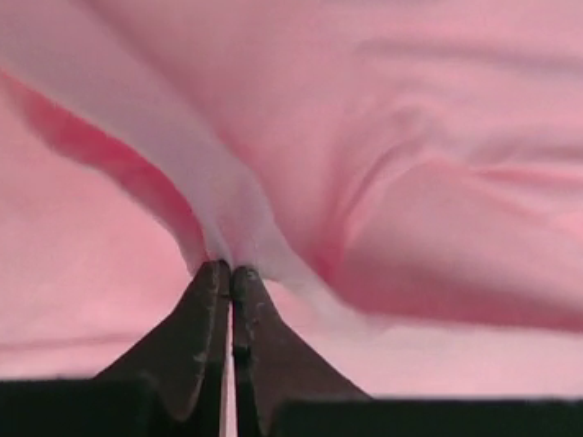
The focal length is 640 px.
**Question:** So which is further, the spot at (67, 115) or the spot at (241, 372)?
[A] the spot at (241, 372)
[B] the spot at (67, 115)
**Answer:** B

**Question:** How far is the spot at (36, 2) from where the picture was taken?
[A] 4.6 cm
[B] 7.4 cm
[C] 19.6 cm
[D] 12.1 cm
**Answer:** C

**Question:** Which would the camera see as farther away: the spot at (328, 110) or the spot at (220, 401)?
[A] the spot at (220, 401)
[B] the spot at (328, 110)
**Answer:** B

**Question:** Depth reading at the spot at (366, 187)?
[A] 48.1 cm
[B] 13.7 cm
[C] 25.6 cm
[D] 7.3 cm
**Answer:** C

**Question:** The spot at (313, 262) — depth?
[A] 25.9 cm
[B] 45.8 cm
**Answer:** A

